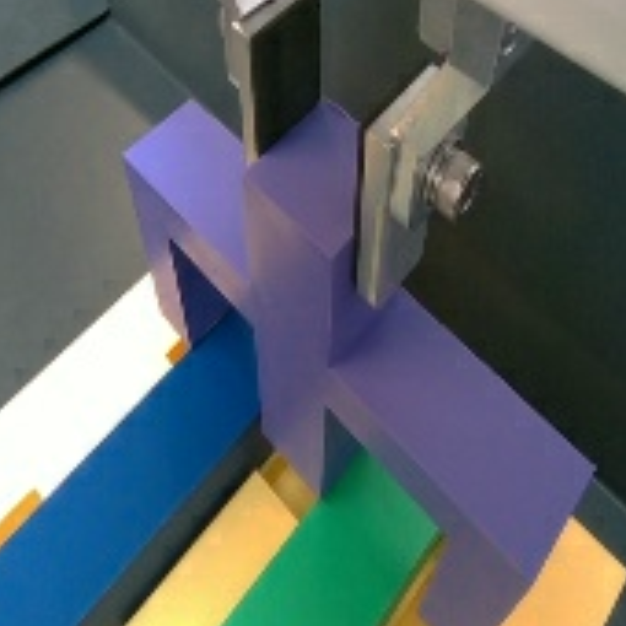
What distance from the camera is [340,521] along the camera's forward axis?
0.205m

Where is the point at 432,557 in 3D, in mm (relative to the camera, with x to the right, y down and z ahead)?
(46, 72, 222)

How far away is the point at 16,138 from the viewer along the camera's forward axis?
1.350 ft

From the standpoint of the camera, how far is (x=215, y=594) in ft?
0.713

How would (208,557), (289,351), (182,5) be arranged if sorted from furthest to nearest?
(182,5)
(208,557)
(289,351)

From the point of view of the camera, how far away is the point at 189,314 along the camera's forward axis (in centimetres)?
22.7

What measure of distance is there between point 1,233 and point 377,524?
0.296 m

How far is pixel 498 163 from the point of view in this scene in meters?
0.287

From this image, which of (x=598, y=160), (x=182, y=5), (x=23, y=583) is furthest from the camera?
(x=182, y=5)

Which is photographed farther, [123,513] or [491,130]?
[491,130]

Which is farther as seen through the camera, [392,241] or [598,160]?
[598,160]

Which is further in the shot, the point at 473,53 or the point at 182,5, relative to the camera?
the point at 182,5

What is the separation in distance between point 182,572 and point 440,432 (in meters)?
0.122

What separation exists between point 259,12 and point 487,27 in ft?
0.180

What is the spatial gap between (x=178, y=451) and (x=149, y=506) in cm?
1.9

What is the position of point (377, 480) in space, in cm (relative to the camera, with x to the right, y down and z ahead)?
(2.4, 4.7, 21.3)

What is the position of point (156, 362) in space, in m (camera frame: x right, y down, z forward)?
(-0.073, 0.018, 0.266)

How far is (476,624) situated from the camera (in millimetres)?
162

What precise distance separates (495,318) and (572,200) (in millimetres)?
67

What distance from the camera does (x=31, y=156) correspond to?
1.324ft

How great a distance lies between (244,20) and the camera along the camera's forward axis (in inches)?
5.11

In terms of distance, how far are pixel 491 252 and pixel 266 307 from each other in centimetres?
17.8

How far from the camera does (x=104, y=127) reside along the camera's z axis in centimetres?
41.8
